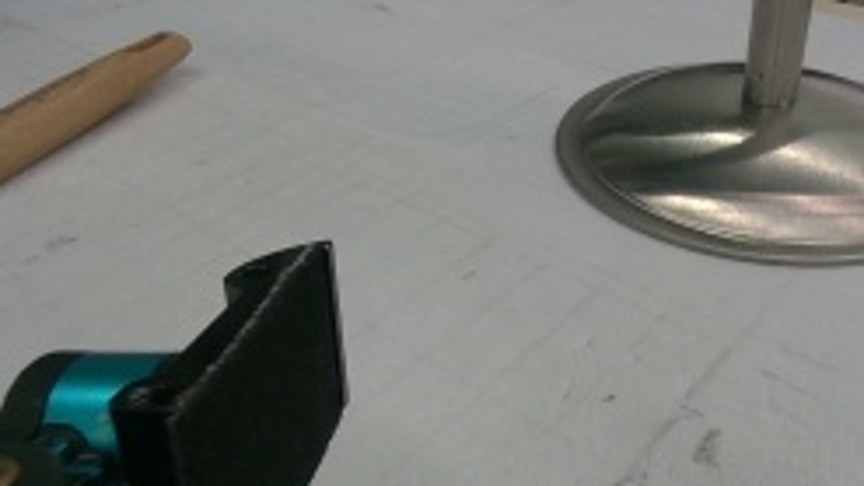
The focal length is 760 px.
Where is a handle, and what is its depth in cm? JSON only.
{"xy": [12, 141], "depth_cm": 26.0}
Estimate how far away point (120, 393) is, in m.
0.06
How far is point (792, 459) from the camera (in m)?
0.16
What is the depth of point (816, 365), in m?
0.18
